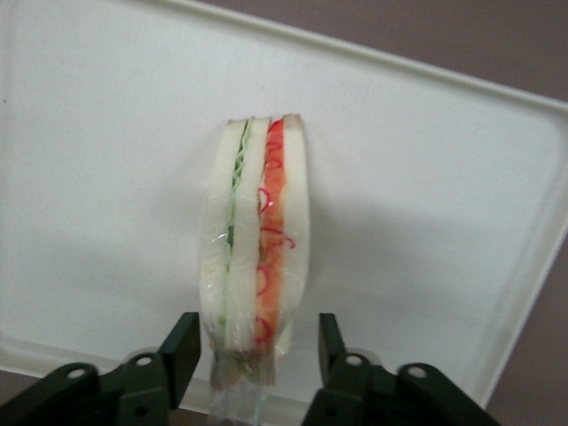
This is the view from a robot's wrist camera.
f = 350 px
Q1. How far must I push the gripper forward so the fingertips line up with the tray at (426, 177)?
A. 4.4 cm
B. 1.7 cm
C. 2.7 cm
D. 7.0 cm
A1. D

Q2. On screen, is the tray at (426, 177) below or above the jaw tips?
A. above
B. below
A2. A

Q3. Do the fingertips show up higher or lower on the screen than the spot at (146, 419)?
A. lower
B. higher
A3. B

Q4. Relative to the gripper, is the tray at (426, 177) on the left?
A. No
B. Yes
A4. A

